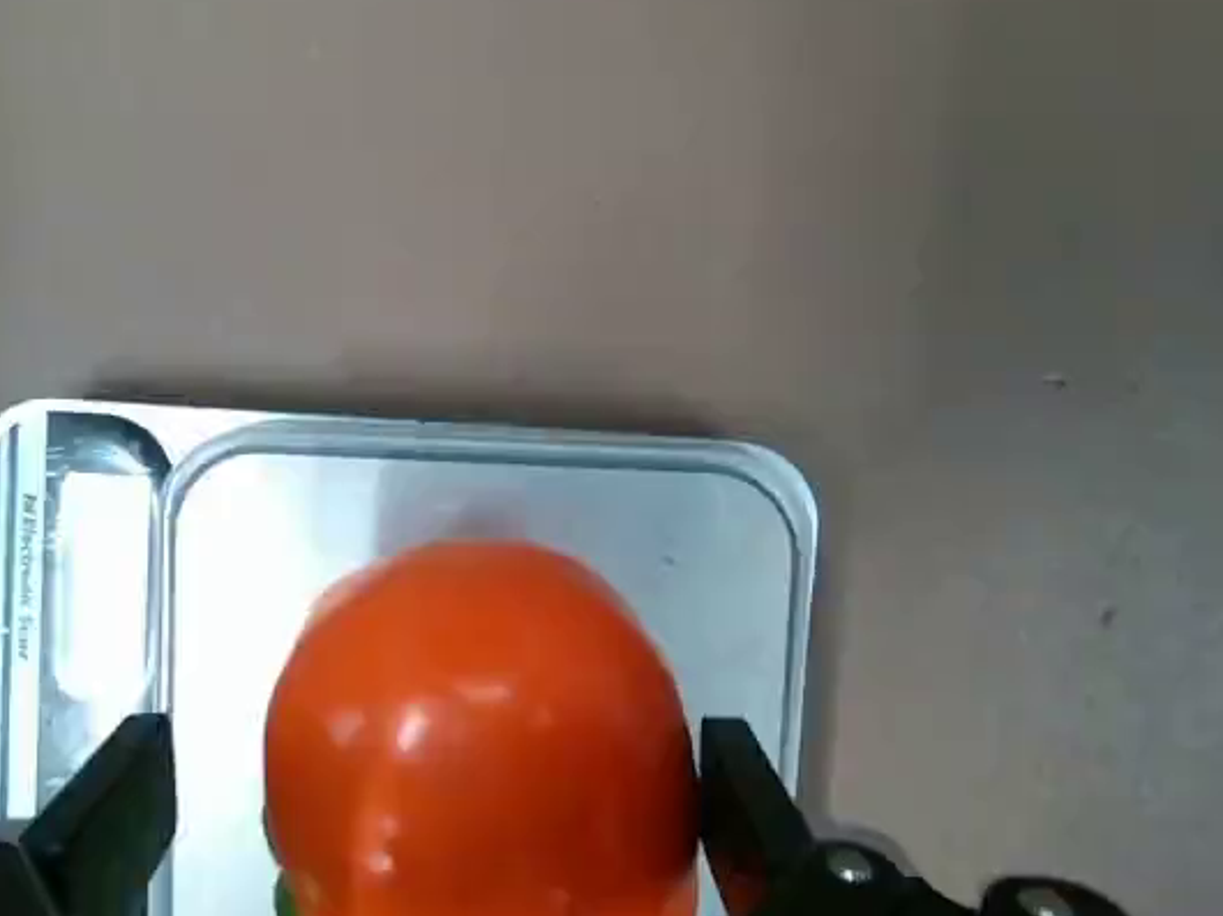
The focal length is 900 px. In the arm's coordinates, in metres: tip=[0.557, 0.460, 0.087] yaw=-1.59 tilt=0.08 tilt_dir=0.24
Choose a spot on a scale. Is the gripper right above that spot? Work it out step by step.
Scale: at (725, 547)
Spot straight below the gripper: (443, 725)
Offset right in the image ~ 0.062 m
Offset up in the image ~ 0.021 m
Image right, in the arm's axes = (cos(yaw), sin(yaw)) = (cos(-1.59), sin(-1.59)) = (-0.019, -1.000)
Image up, in the arm's axes = (-sin(yaw), cos(yaw)) = (1.000, -0.019)
Move = offset right * image right + offset up * image up = 0.062 * (-0.019, -1.000) + 0.021 * (1.000, -0.019) = (0.020, -0.062) m
New position = tip + move = (0.557, 0.460) + (0.020, -0.062) = (0.577, 0.398) m
Distance to move = sqrt(0.020**2 + (-0.062)**2) = 0.065 m
Lined up (within 0.02 m)? 0.065 >= 0.02, so no
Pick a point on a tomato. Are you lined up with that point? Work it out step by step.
Tomato: at (478, 741)
Spot straight below the gripper: (443, 725)
Offset right in the image ~ 0.008 m
Offset up in the image ~ 0.010 m
Image right, in the arm's axes = (cos(yaw), sin(yaw)) = (cos(-1.59), sin(-1.59)) = (-0.019, -1.000)
Image up, in the arm's axes = (-sin(yaw), cos(yaw)) = (1.000, -0.019)
Move = offset right * image right + offset up * image up = 0.008 * (-0.019, -1.000) + 0.010 * (1.000, -0.019) = (0.010, -0.008) m
New position = tip + move = (0.557, 0.460) + (0.010, -0.008) = (0.567, 0.452) m
Distance to move = sqrt(0.010**2 + (-0.008)**2) = 0.013 m
Lined up (within 0.02 m)? 0.013 < 0.02, so yes
